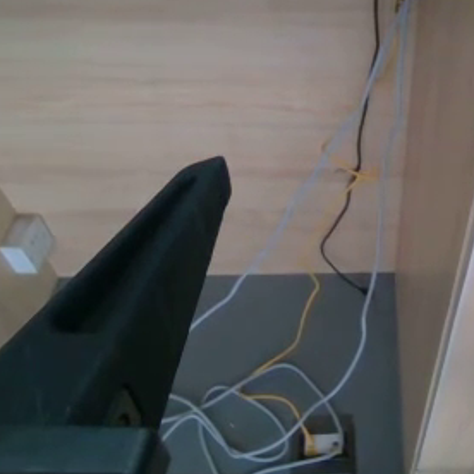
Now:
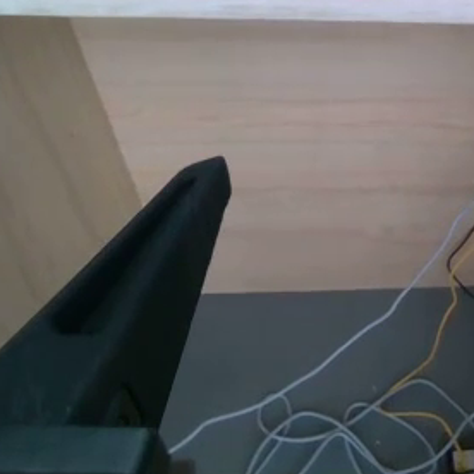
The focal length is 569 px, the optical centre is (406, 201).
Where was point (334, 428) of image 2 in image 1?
[187, 410]
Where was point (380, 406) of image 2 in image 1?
[239, 389]
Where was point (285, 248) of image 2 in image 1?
hidden
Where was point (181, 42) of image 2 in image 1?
out of view
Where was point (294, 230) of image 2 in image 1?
hidden
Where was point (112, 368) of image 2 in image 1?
on the gripper
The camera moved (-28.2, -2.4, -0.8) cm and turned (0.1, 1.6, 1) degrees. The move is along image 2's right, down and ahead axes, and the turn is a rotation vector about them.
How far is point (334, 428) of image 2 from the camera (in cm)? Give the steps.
In image 1: (187, 410)
Lens distortion: small
Corrected for the turn = (187, 410) rotated by (-0.1, -1.6, -1) degrees = (172, 417)
Parallax in x = 172 - 334 = -162 px
Pixels from centre = 172 - 406 = -234 px
Depth = (focal length * move right - pixels from centre * move ahead) / parallax = (569 * (-28.2) - (-234) * (-0.8)) / (-162) = (-16045.8 - 187.2) / (-162) = -16233 / (-162) = 100.2 cm
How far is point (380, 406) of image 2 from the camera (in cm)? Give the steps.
In image 1: (239, 389)
Lens distortion: small
Corrected for the turn = (239, 389) rotated by (-0.1, -1.6, -1) degrees = (225, 395)
Parallax in x = 225 - 380 = -155 px
Pixels from centre = 225 - 406 = -181 px
Depth = (focal length * move right - pixels from centre * move ahead) / parallax = (569 * (-28.2) - (-181) * (-0.8)) / (-155) = (-16045.8 - 144.8) / (-155) = -16190.6 / (-155) = 104.5 cm
